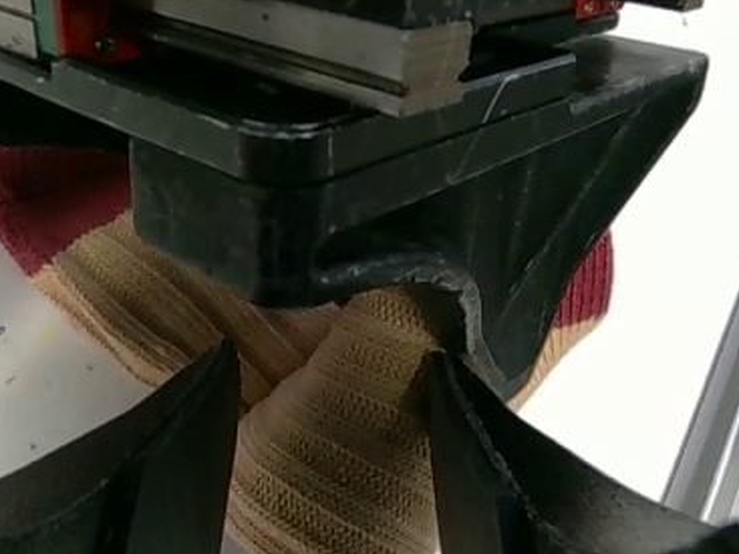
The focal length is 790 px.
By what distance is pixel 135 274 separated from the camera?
0.159 meters

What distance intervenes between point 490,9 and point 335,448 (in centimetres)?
9.7

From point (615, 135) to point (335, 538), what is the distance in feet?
0.285

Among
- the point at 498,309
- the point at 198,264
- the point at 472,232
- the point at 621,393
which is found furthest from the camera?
the point at 621,393

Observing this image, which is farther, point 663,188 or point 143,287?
point 663,188

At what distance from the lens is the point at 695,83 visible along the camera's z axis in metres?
0.129

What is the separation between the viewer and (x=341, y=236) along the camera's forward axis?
0.075 m

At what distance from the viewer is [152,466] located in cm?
9.1

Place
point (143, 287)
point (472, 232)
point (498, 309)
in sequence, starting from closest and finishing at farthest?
1. point (472, 232)
2. point (498, 309)
3. point (143, 287)

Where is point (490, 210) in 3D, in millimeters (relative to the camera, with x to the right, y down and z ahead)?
(17, -10, 114)

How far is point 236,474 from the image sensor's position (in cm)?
15.4

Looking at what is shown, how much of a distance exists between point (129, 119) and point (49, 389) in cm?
11.1

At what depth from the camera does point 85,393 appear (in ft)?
0.552

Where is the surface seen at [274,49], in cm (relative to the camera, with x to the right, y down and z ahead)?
(-0.8, -2.0, 6.8)

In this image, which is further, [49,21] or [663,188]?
[663,188]

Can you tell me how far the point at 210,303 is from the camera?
6.64 inches

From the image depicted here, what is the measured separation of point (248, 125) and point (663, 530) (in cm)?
4.9

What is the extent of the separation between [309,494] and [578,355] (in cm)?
11.7

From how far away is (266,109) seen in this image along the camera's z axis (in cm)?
6.5

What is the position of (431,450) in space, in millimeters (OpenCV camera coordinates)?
(12, 32, 146)

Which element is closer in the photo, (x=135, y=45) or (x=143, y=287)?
(x=135, y=45)

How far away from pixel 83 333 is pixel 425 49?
13.1 centimetres

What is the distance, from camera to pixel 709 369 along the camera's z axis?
0.861 ft
